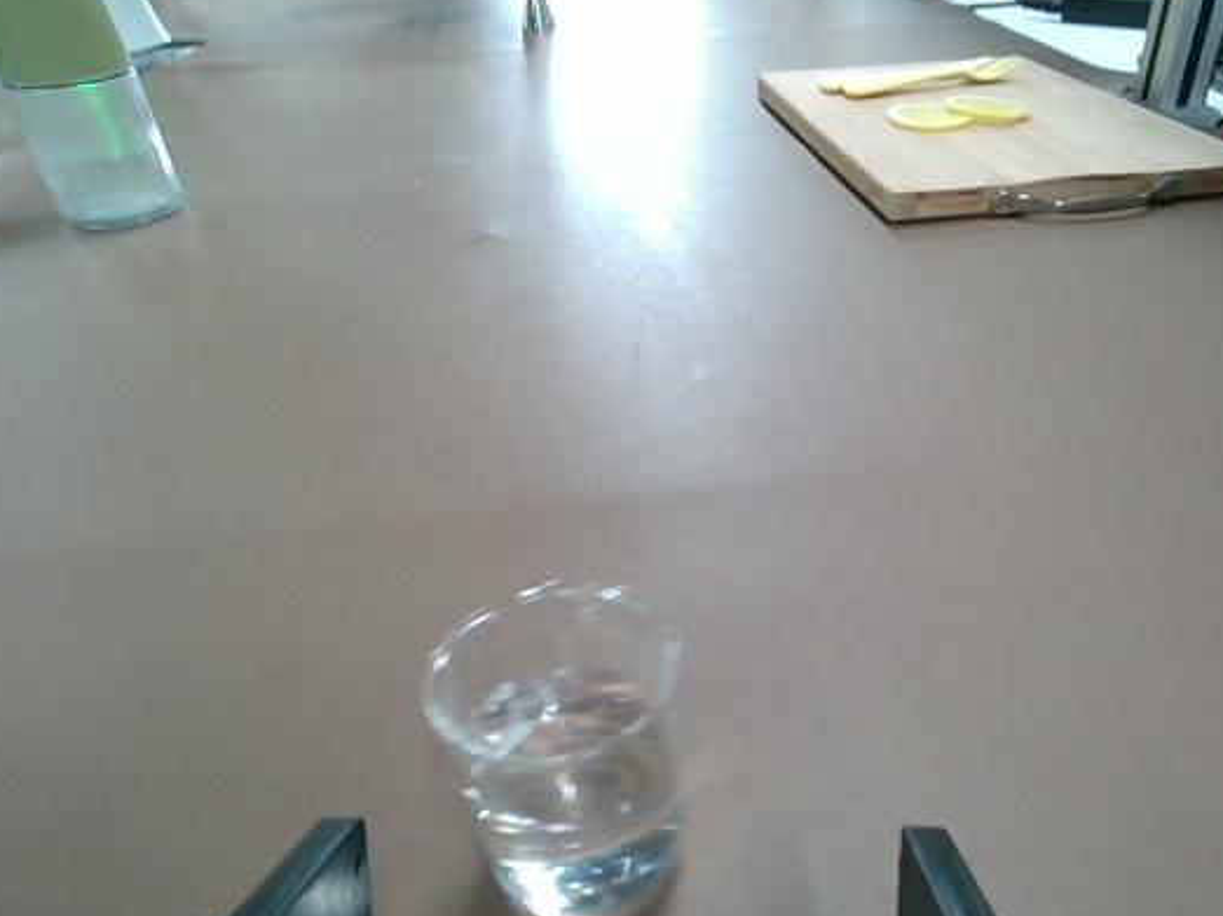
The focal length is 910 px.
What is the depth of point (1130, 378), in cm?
37.0
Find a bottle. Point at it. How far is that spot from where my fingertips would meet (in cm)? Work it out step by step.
Where the fingertips would meet: at (642, 845), depth ≈ 16.4 cm
Bottle: at (36, 8), depth ≈ 50.0 cm
Ahead = object depth − fingertip depth = 50.0 − 16.4 = 33.6 cm
Right of the fingertips ≈ -35.8 cm
Down from the fingertips ≈ -34.1 cm
Total distance = √(ahead² + right² + down²) = √(33.6² + (-35.8)² + (-34.1)²) = 59.8 cm
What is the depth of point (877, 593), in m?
0.272
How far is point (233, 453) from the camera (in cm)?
34.8
